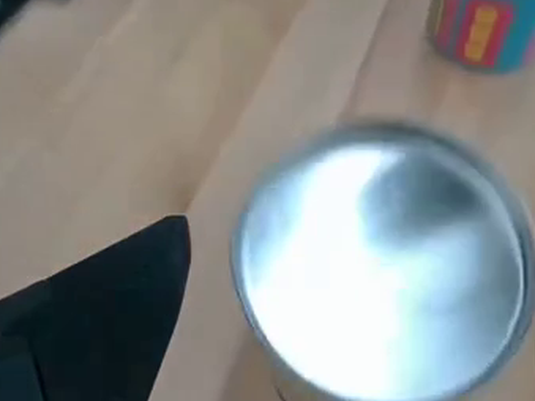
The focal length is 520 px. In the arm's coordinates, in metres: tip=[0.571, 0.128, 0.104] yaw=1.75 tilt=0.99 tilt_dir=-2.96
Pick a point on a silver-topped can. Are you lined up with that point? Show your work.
Silver-topped can: pixel (381, 273)
Going straight down, the gripper lands at: (370, 260)
Gap right in the image: about 0.001 m
Gap up in the image: about -0.003 m
Image right, in the arm's axes = (cos(yaw), sin(yaw)) = (cos(1.75), sin(1.75)) = (-0.178, 0.984)
Image up, in the arm's axes = (-sin(yaw), cos(yaw)) = (-0.984, -0.178)
Move = gap right * image right + gap up * image up = 0.001 * (-0.178, 0.984) + (-0.003) * (-0.984, -0.178) = (0.003, 0.002) m
Target = tip + move = (0.571, 0.128) + (0.003, 0.002) = (0.574, 0.130) m
Length of the move = sqrt(0.003^2 + 0.002^2) = 0.004 m
Lined up (within 0.02 m)? 0.004 < 0.02, so yes
